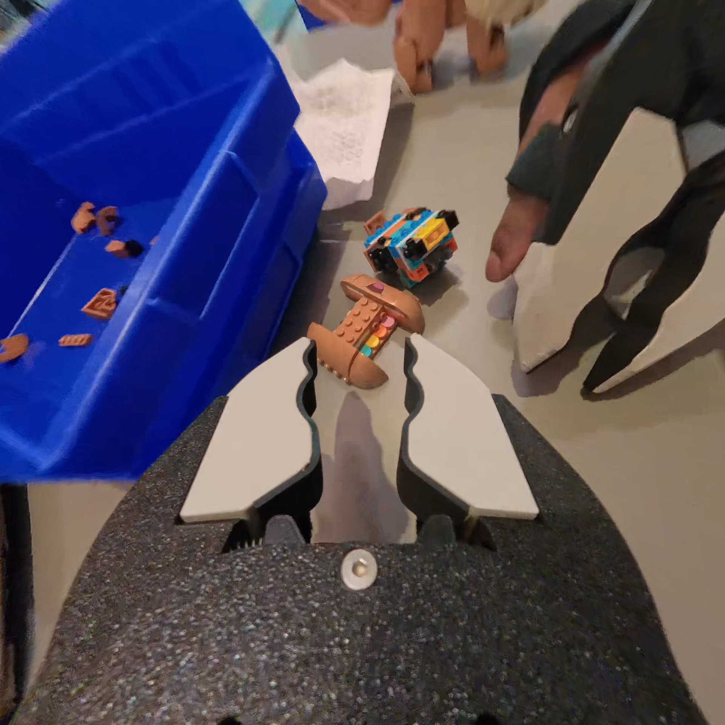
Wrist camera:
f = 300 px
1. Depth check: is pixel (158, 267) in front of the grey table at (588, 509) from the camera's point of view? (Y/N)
N
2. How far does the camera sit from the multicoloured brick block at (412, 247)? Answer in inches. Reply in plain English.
Seen from the camera, the multicoloured brick block at (412, 247) lies at a depth of 6.3in.
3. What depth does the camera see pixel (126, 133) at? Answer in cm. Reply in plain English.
The z-distance from the camera to pixel (126, 133) is 21.4cm.
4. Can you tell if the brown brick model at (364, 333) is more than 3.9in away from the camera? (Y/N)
Y
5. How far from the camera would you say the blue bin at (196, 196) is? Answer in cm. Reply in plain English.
The estimated depth of the blue bin at (196, 196) from the camera is 12.8cm.
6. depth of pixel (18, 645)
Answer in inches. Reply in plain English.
Pixel (18, 645) sits 7.6in from the camera.
